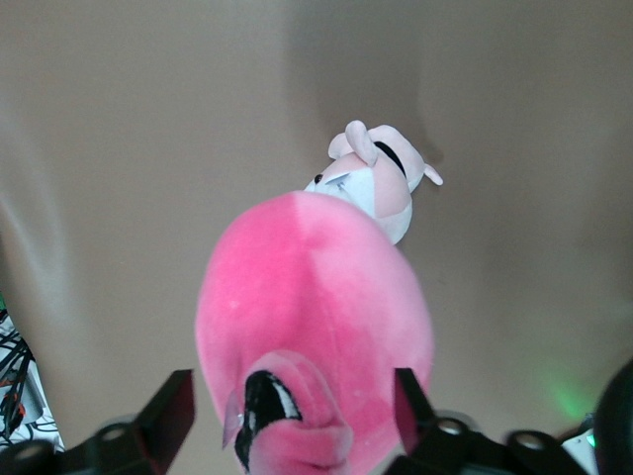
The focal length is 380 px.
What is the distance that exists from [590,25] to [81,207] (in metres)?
0.673

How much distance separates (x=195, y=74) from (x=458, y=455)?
0.474 m

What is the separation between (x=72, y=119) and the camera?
18.64 inches

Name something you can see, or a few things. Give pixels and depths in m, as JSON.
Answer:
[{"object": "small pale puppy", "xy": [374, 178], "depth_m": 0.356}]

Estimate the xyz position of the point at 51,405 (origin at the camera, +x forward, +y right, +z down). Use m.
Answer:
(0.680, -0.479, 0.298)

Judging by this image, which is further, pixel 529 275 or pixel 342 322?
pixel 529 275

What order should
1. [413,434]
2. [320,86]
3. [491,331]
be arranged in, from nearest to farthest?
[413,434] → [320,86] → [491,331]

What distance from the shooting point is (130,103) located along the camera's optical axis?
1.532 ft

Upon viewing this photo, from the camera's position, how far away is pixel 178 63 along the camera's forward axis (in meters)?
0.448

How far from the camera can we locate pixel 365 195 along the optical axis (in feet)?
1.153

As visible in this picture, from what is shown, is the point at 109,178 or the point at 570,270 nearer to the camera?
the point at 109,178

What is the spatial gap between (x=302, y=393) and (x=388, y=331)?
0.194 feet

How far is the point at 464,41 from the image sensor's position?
0.439m

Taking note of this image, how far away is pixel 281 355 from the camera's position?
14.7 cm

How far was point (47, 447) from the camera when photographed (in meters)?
0.101

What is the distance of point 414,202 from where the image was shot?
52.0 cm

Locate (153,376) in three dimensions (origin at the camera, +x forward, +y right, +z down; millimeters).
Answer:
(648, -281, 234)

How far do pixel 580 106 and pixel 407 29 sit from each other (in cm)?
23.7
